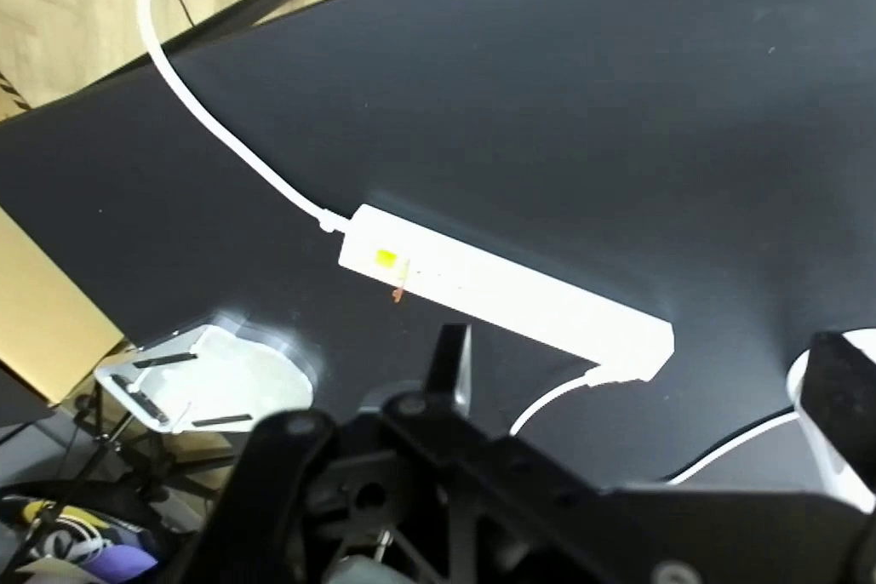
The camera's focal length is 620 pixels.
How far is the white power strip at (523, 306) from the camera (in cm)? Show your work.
Real size ≈ 32.6 cm
Edges: (345, 237), (665, 362)
Size in the image = √((665 − 345)² + (362 − 237)²) = 344 px
Distance from the camera = focal length × real size / size in the image = 620 × 32.6 / 344 = 58.8 cm
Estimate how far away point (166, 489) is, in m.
2.118
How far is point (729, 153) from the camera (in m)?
0.504
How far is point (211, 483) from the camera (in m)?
2.310
